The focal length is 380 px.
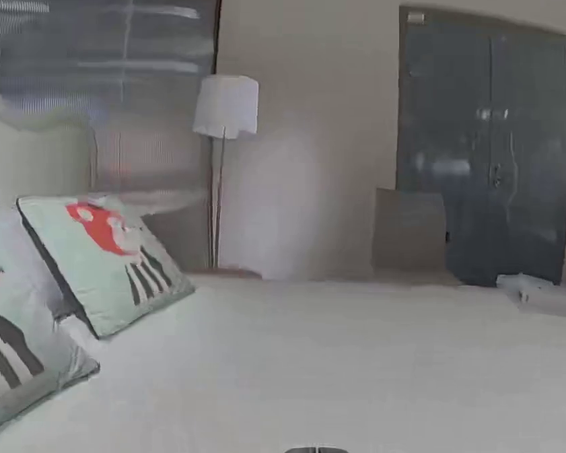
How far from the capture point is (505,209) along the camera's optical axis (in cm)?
259.5

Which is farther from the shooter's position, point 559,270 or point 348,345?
point 559,270

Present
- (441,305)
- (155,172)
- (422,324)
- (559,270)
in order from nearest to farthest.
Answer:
(422,324) → (441,305) → (155,172) → (559,270)

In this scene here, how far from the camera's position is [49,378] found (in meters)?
0.50

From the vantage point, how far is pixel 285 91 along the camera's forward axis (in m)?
2.78

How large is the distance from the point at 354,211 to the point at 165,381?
91.61 inches

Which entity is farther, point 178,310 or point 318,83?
point 318,83

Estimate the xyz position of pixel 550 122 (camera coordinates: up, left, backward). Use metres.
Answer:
(0.909, -2.037, -2.462)

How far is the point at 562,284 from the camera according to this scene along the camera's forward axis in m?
2.55

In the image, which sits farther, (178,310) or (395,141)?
(395,141)

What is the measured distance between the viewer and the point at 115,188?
67.82 inches

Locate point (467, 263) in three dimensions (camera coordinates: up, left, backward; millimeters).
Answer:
(-252, -1402, -2682)

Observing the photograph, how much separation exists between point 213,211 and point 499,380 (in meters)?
2.53

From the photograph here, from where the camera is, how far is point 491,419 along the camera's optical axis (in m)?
0.44

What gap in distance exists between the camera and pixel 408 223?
188.1 centimetres

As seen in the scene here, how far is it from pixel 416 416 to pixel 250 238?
245.0cm

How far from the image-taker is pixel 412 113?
265.3cm

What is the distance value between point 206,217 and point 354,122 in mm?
1275

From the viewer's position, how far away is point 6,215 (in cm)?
80.7

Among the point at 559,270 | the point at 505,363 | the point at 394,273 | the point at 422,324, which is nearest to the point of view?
the point at 505,363

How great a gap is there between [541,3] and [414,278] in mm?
2693

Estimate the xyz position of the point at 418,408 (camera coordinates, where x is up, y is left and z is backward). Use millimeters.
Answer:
(-265, -198, -491)

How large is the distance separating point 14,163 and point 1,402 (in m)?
0.88
